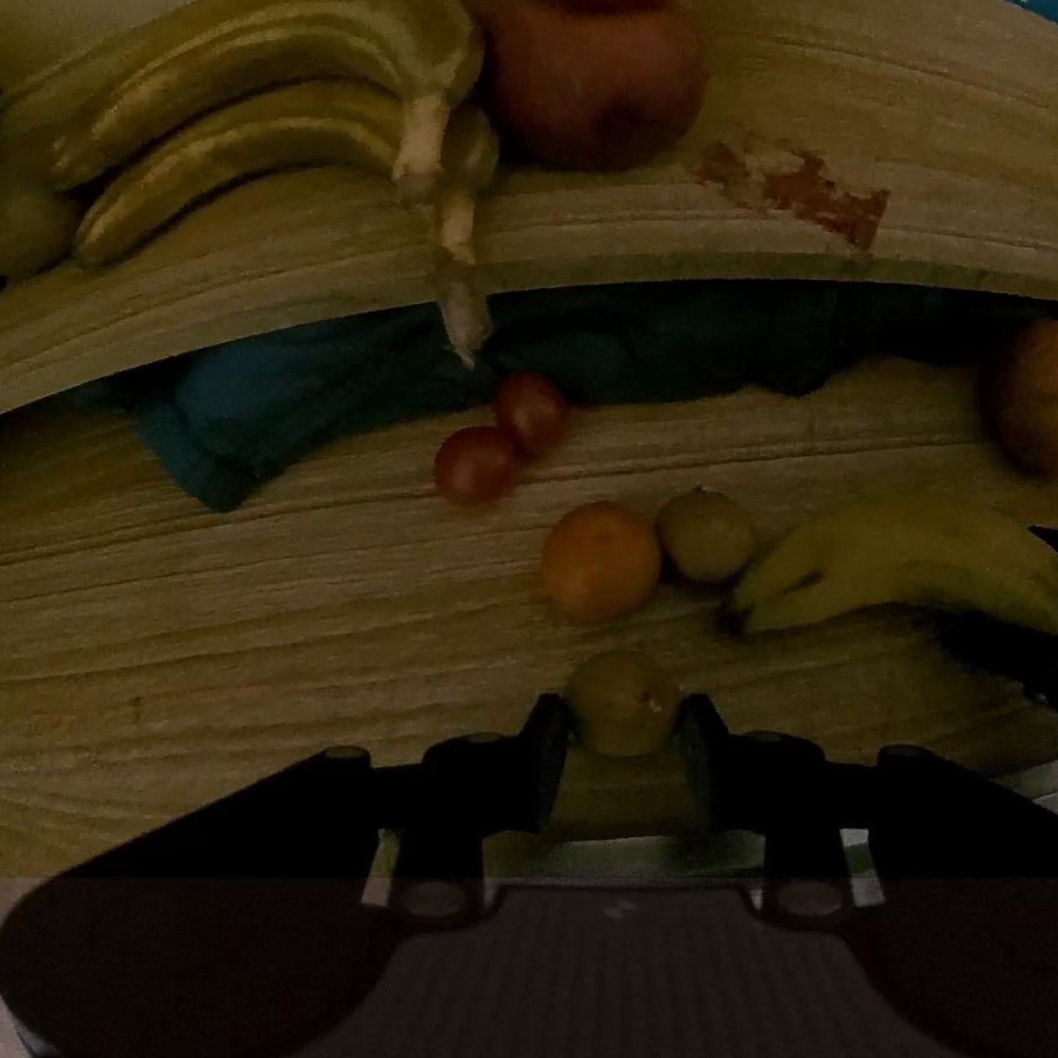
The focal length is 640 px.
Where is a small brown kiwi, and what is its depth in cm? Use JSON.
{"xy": [621, 700], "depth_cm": 14.5}
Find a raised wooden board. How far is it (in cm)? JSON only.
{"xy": [919, 130], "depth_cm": 19.8}
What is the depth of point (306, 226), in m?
0.154
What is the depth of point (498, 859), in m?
0.152
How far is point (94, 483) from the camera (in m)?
0.190
